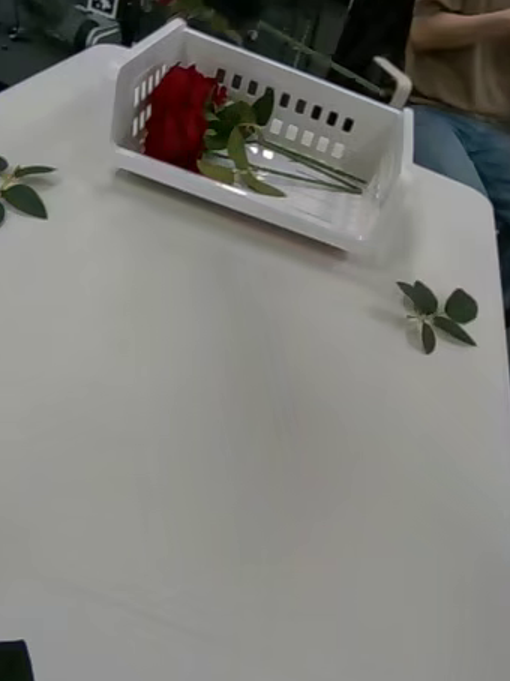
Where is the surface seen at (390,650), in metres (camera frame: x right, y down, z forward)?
(0.094, 0.216, 0.395)

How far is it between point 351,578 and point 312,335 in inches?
10.40

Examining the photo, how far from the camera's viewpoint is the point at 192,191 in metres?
0.712

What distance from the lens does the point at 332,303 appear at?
66.9cm

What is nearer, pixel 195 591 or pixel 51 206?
pixel 195 591

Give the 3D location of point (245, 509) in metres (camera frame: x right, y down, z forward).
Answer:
(-0.007, 0.129, 0.446)

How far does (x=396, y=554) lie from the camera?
0.452 meters

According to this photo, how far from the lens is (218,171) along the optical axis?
2.456 ft

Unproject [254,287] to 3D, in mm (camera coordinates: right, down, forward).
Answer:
(0, -58, 652)

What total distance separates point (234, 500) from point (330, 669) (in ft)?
0.448

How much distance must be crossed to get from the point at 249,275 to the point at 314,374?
0.500 ft

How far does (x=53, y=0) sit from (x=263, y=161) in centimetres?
152.9

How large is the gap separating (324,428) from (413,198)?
53.5cm

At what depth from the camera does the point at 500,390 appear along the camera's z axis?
637 mm

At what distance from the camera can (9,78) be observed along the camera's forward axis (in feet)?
6.889

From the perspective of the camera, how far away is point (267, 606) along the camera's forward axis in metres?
0.395

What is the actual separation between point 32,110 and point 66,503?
23.54 inches

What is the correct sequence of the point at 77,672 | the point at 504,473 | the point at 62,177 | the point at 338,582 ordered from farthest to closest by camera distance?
1. the point at 62,177
2. the point at 504,473
3. the point at 338,582
4. the point at 77,672

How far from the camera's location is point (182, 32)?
845 mm

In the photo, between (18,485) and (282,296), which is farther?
(282,296)

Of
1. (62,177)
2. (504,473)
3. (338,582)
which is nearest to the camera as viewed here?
(338,582)

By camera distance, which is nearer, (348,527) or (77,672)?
(77,672)

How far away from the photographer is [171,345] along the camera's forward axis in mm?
552
